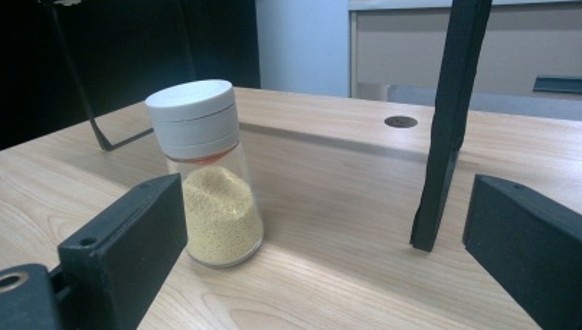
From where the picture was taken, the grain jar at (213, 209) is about 27.8 cm away.
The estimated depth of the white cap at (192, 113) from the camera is 23.6 cm.
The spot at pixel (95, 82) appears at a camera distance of 112.5 cm.
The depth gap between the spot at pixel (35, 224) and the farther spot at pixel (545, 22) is 88.4 cm.
